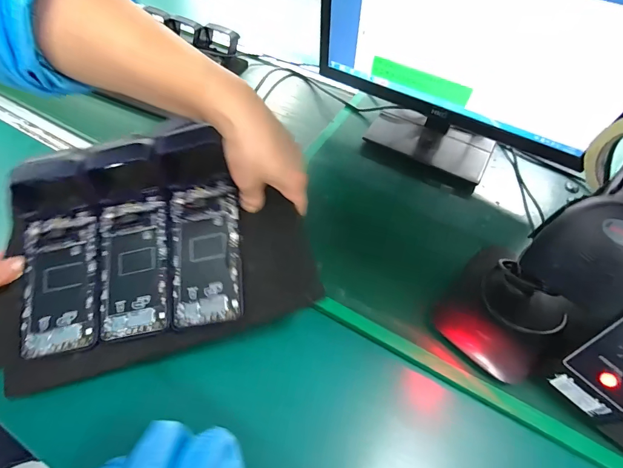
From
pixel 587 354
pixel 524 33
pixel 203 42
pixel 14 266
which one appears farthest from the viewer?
pixel 203 42

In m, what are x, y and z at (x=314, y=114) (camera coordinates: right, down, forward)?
(0.006, -0.256, 0.755)

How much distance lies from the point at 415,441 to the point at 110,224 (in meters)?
0.574

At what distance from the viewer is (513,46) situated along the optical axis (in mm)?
480

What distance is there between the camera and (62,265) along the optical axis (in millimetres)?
393

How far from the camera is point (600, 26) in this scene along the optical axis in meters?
0.414

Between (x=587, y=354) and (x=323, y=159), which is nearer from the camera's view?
(x=587, y=354)

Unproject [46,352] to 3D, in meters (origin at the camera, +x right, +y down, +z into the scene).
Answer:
(-0.270, 0.121, 0.355)

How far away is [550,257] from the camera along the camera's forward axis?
0.858 feet

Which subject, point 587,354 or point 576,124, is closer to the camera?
point 587,354

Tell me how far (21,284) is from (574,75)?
0.708 meters

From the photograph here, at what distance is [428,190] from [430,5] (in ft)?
0.839

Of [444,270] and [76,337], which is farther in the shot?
[444,270]

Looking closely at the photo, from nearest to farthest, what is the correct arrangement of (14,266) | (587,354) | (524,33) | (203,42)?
(587,354), (14,266), (524,33), (203,42)

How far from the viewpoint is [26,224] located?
41.2 cm

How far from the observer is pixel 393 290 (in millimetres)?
458

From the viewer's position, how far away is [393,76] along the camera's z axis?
1.847 ft

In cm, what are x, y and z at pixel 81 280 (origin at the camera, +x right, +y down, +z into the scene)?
(-25.6, 5.1, 38.7)

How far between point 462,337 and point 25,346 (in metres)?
0.479

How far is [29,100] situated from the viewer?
2.337 feet

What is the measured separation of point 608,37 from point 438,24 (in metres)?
0.199

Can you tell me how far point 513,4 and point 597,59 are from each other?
12.2 cm

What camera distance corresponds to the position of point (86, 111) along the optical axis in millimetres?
747
